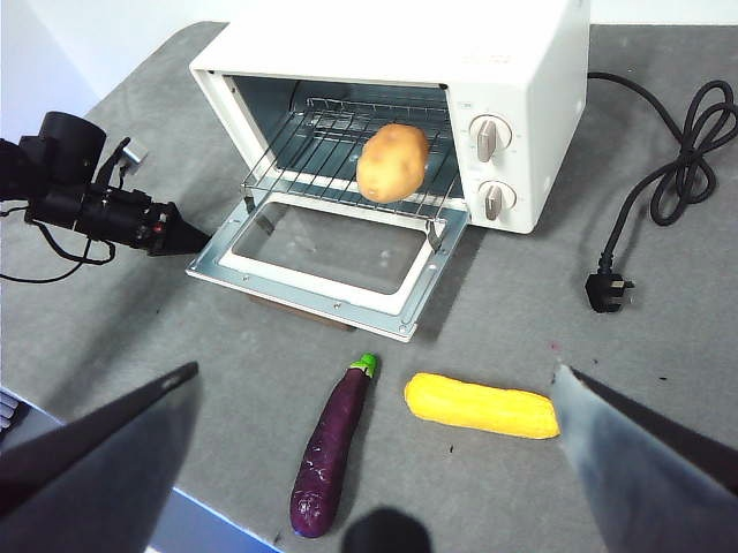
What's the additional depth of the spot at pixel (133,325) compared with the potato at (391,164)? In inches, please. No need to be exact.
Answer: I'd say 5 inches.
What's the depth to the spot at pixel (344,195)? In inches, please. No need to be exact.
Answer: It's about 24 inches away.
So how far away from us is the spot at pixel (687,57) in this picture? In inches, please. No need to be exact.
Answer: Maybe 26 inches.
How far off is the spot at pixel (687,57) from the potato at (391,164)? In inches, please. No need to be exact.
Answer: Roughly 18 inches in a straight line.
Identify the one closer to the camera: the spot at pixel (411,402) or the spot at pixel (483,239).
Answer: Should be the spot at pixel (411,402).
